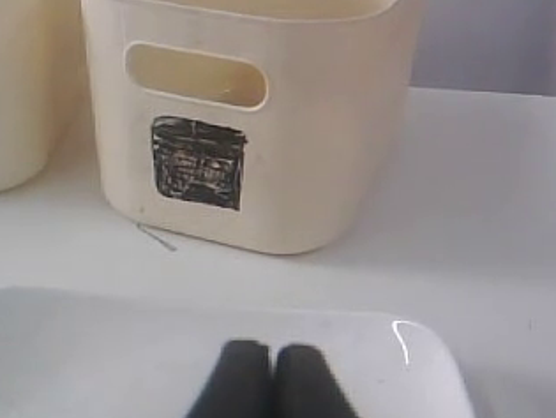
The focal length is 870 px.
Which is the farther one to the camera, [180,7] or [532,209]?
[532,209]

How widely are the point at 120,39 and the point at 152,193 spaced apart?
0.349 feet

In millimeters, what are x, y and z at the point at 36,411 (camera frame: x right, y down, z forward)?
(-108, 91, 396)

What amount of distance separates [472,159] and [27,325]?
355mm

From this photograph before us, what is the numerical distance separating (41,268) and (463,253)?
250 millimetres

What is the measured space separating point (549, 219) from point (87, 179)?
0.310m

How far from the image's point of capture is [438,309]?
0.481 meters

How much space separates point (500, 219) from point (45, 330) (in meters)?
0.298

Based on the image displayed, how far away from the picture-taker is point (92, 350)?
428 mm

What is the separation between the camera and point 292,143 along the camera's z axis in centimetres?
47.3

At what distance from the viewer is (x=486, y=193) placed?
23.63 inches

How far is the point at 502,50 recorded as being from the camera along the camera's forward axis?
31.33 inches

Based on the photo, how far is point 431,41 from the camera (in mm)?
791

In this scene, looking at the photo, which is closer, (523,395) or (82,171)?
(523,395)

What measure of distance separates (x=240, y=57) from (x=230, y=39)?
11 mm

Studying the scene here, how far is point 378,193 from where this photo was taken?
0.594m

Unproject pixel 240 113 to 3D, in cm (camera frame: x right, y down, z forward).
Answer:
(-2.0, -5.2, 46.7)

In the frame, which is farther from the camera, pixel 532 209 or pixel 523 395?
pixel 532 209

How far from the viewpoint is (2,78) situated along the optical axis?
499 millimetres

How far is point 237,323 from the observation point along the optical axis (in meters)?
0.446

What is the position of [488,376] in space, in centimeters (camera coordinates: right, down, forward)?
(10.3, 8.2, 43.4)
